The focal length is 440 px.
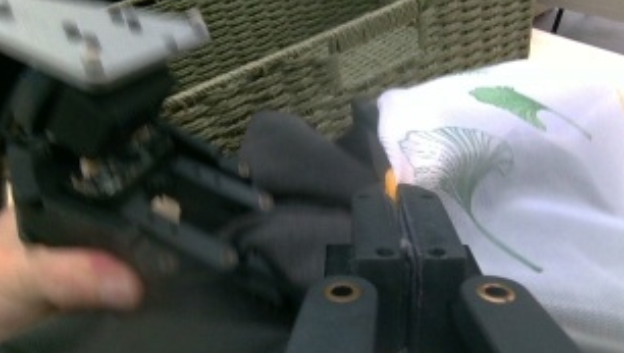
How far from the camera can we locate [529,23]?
0.424 m

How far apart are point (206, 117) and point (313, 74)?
0.273 ft

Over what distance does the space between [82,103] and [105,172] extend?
1.29 inches

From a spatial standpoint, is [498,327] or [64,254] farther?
[64,254]

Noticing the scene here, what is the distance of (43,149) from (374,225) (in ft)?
0.478

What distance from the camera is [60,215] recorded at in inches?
6.61

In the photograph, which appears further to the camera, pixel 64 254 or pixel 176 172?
pixel 176 172

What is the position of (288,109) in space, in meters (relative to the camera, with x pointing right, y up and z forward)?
(-0.017, 0.050, 0.335)

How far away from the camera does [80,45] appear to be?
0.491ft

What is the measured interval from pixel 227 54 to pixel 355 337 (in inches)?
21.19

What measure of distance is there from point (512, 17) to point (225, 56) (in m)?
0.330

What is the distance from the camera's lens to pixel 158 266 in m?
0.173

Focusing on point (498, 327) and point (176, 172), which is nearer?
point (498, 327)

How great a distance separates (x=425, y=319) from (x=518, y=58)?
434mm

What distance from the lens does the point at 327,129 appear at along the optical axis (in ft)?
1.191

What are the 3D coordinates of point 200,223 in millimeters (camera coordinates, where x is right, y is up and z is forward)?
(-53, -23, 219)

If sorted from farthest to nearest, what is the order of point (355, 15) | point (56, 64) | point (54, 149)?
point (355, 15) > point (54, 149) > point (56, 64)

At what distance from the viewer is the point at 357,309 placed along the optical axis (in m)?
0.066

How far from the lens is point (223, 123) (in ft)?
1.034

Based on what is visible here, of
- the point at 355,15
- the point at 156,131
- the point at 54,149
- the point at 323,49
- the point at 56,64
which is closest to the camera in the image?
the point at 56,64

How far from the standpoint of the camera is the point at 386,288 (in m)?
0.079

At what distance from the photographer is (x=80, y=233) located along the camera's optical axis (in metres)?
0.172

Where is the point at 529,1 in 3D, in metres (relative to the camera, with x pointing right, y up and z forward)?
(0.208, 0.168, 0.411)
